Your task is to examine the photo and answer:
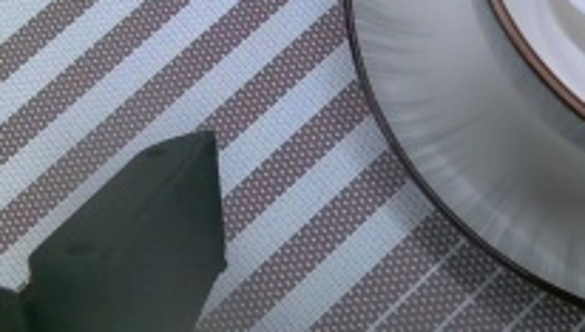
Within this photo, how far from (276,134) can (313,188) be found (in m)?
0.02

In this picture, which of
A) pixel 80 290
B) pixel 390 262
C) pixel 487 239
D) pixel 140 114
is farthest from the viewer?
pixel 140 114

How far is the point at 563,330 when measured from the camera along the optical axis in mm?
163

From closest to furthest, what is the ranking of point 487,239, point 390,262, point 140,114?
1. point 487,239
2. point 390,262
3. point 140,114

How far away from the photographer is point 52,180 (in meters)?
0.21

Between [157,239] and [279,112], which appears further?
[279,112]

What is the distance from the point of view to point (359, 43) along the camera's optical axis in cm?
15.4

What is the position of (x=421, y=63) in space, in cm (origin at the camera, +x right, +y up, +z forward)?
(3.6, 2.9, 17.0)

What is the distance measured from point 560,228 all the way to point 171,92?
12.4 centimetres

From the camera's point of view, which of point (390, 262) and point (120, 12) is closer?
point (390, 262)

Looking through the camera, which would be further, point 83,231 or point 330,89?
point 330,89

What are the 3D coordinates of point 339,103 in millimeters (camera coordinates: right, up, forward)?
(15, 19, 188)

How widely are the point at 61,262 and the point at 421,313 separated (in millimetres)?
125

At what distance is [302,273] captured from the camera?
0.18m

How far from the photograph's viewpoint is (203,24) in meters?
0.20

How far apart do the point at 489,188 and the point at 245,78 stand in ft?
0.27

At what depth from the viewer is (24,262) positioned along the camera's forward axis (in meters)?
0.20

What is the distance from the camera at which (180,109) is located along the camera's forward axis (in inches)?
7.86

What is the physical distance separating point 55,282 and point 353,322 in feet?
0.40

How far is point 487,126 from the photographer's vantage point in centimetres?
16.6

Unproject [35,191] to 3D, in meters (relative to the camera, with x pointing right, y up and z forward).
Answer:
(-0.078, -0.007, 0.206)

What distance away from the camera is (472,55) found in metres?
0.17

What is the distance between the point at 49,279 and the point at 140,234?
0.034 ft
